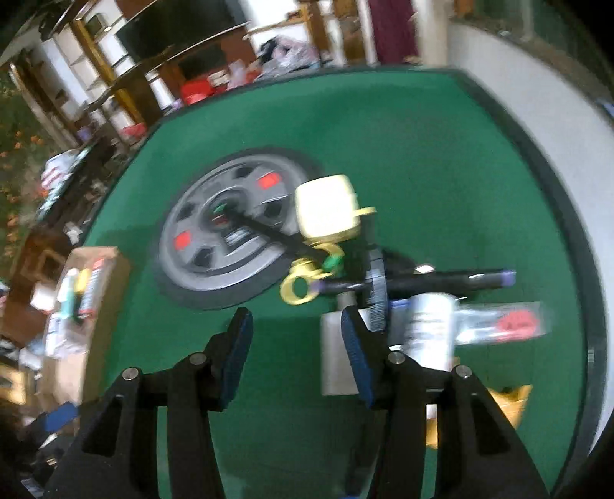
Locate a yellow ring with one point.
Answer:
[297, 286]

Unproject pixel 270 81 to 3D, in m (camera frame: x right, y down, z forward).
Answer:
(-0.057, -0.401, 0.440)

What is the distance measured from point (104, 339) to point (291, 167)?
0.309m

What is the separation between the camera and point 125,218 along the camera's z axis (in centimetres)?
32.9

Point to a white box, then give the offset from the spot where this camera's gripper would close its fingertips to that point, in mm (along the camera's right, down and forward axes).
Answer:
[334, 365], offset (23, 32, 6)

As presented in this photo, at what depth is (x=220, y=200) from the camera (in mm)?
263

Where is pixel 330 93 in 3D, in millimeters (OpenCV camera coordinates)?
(62, -279, 340)

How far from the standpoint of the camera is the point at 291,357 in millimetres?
161

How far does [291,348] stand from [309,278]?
0.183 feet

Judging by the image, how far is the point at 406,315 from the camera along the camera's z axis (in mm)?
122

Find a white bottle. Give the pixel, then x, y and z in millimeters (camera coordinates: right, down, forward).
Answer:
(430, 330), at (75, 42, 111)

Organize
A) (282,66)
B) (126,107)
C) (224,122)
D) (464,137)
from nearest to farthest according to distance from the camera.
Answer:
1. (464,137)
2. (224,122)
3. (282,66)
4. (126,107)

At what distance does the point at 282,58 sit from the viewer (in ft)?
3.946

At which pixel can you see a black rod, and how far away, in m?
(422, 282), 0.124 m

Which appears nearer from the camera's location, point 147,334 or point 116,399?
point 116,399

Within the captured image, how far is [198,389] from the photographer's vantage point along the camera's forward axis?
63mm

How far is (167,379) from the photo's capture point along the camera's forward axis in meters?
0.070

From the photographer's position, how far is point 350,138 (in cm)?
26.0

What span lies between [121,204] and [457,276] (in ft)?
1.679

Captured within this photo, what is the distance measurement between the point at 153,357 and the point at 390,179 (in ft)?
0.967

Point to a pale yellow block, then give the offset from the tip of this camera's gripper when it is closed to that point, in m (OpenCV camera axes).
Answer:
(326, 211), offset (0.024, -0.071, 0.060)

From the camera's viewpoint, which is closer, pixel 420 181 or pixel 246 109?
pixel 420 181
